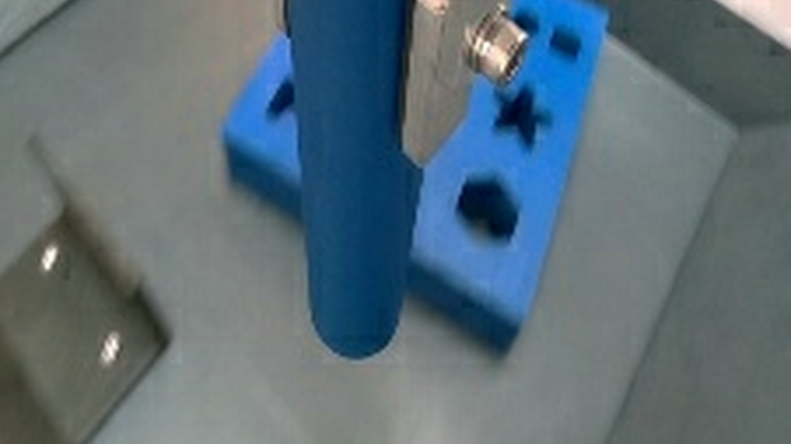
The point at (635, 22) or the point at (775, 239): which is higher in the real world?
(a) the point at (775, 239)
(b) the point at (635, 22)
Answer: (a) the point at (775, 239)
